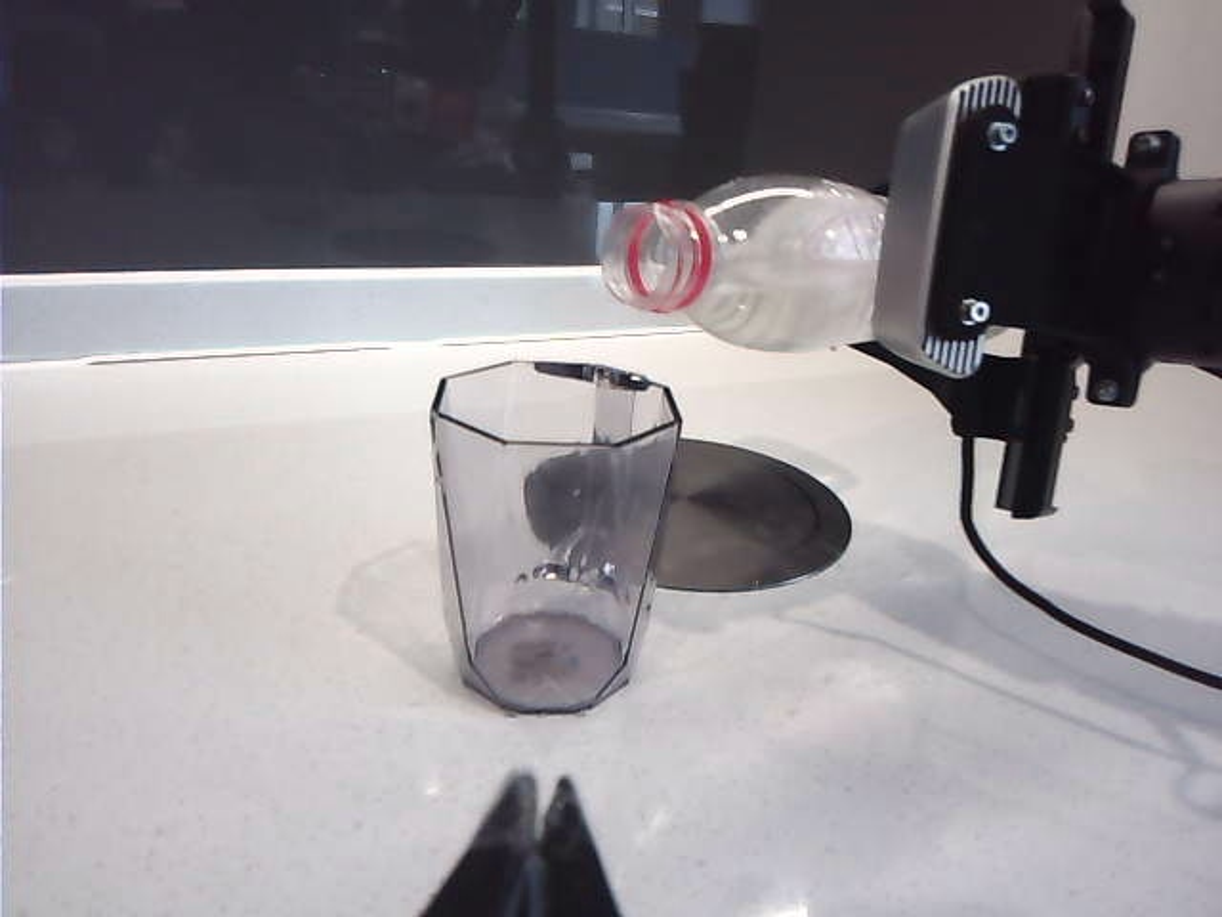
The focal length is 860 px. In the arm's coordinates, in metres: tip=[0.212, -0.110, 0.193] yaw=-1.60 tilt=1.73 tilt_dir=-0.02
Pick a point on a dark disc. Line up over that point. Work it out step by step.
Dark disc: pixel (753, 524)
Going straight down, the gripper lands: below the image
Error right in the image ≈ 0.073 m
Error up in the image ≈ 0.316 m
Image right, in the arm's axes = (cos(yaw), sin(yaw)) = (cos(-1.60), sin(-1.60)) = (-0.029, -1.000)
Image up, in the arm's axes = (-sin(yaw), cos(yaw)) = (1.000, -0.029)
Move = error right × image right + error up × image up = 0.073 × (-0.029, -1.000) + 0.316 × (1.000, -0.029) = (0.314, -0.082) m
New position = tip + move = (0.212, -0.110) + (0.314, -0.082) = (0.526, -0.192) m
Length of the move = √(0.314² + (-0.082)²) = 0.325 m
Lined up to begin with (within 0.02 m)? 0.325 ≥ 0.02, so no
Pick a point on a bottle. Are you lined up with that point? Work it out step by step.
Bottle: pixel (770, 258)
Going straight down, the gripper lands: below the image
Error right in the image ≈ 0.051 m
Error up in the image ≈ 0.205 m
Image right, in the arm's axes = (cos(yaw), sin(yaw)) = (cos(-1.60), sin(-1.60)) = (-0.029, -1.000)
Image up, in the arm's axes = (-sin(yaw), cos(yaw)) = (1.000, -0.029)
Move = error right × image right + error up × image up = 0.051 × (-0.029, -1.000) + 0.205 × (1.000, -0.029) = (0.204, -0.057) m
New position = tip + move = (0.212, -0.110) + (0.204, -0.057) = (0.416, -0.167) m
Length of the move = √(0.204² + (-0.057)²) = 0.212 m
Lined up (within 0.02 m)? 0.212 ≥ 0.02, so no
